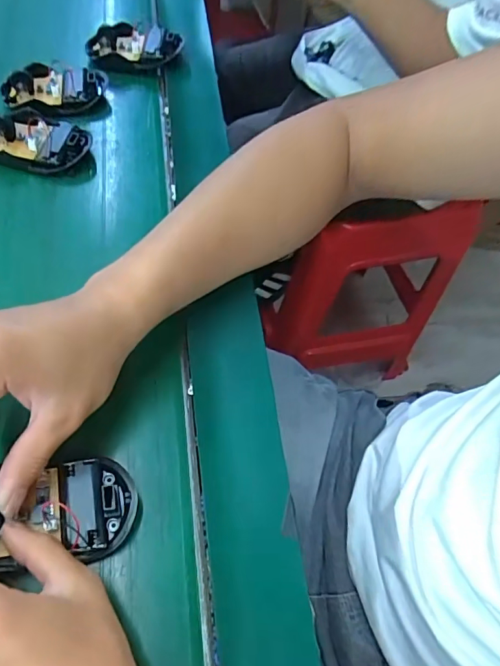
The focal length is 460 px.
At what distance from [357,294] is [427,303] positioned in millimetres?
361

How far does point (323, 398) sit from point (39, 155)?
1.171 ft

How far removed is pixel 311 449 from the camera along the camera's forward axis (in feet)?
1.564

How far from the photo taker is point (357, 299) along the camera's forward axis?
1.422m

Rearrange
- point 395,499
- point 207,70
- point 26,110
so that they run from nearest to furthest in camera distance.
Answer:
point 395,499 → point 26,110 → point 207,70

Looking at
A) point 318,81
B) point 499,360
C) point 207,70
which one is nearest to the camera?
point 207,70

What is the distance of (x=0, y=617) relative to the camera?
5.77 inches

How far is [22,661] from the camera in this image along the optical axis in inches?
5.63

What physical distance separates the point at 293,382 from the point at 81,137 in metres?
0.308

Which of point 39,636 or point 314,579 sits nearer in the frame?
point 39,636

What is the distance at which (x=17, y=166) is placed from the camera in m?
0.388

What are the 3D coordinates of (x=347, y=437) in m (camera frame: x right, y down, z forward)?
(0.090, 0.108, 0.461)

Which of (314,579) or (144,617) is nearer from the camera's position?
(144,617)

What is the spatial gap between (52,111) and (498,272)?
4.413 ft

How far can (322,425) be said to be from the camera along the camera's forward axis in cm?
48.9

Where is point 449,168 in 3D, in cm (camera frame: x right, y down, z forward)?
(10.8, -8.8, 30.3)

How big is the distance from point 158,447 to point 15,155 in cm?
28.6

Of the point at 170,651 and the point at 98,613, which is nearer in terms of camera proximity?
the point at 98,613

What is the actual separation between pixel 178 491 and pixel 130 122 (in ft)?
1.132

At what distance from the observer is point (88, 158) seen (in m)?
0.400

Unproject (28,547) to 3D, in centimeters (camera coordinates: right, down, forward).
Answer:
(-11.0, 10.7, 20.0)

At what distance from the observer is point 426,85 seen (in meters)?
0.320

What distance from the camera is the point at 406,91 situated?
328 millimetres
